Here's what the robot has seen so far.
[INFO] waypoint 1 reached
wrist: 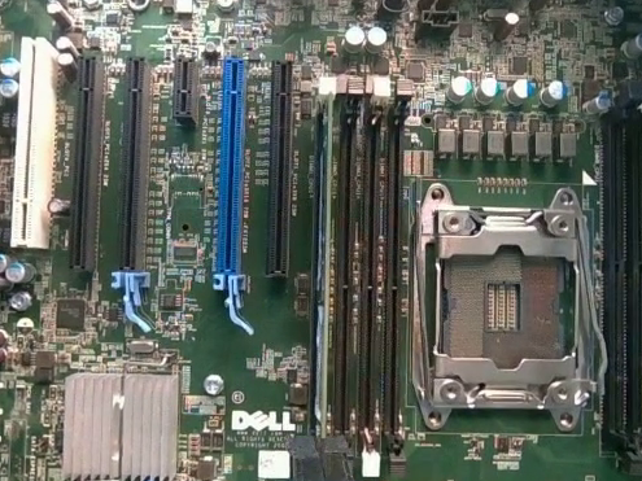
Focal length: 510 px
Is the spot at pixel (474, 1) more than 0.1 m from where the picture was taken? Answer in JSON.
{"value": true}

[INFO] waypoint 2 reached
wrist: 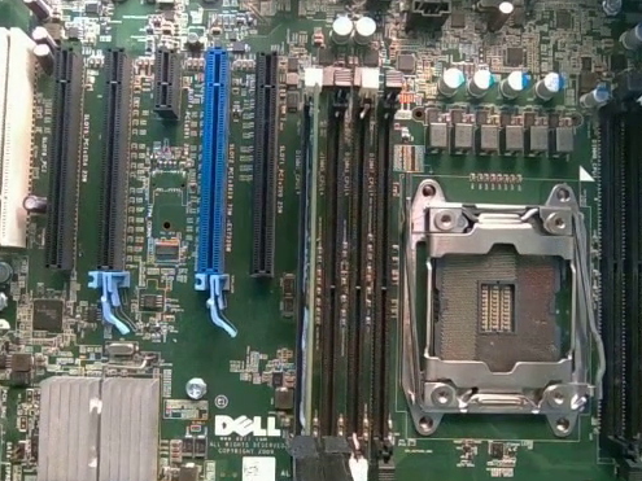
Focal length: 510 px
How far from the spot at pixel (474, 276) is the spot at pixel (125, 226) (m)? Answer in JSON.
{"value_m": 0.14}

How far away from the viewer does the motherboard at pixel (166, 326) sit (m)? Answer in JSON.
{"value_m": 0.21}

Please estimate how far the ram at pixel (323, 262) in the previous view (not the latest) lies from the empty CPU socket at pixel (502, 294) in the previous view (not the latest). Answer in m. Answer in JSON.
{"value_m": 0.08}

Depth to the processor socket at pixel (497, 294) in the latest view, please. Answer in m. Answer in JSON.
{"value_m": 0.21}

